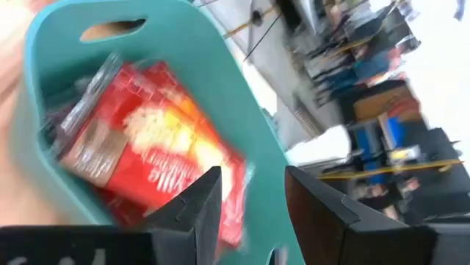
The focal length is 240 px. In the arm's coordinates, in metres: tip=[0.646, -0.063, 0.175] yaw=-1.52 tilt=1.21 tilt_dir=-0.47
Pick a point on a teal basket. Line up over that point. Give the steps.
Teal basket: at (177, 37)
Spot straight below the gripper: (143, 208)
Gap right in the picture ≈ -0.012 m (measured in the arm's xy plane; from this camera angle, the point appears right of the landing spot)
Gap up in the picture ≈ 0.154 m
Picture right, in the arm's axes = (cos(yaw), sin(yaw)) = (cos(-1.52), sin(-1.52)) = (0.051, -0.999)
Picture up, in the arm's axes = (-sin(yaw), cos(yaw)) = (0.999, 0.051)
Move = gap right × picture right + gap up × picture up = -0.012 × (0.051, -0.999) + 0.154 × (0.999, 0.051) = (0.153, 0.020) m
Target = tip + move = (0.646, -0.063) + (0.153, 0.020) = (0.799, -0.043) m
Distance to move = √(0.153² + 0.020²) = 0.154 m
Already lined up (within 0.02 m)? 0.154 ≥ 0.02, so no
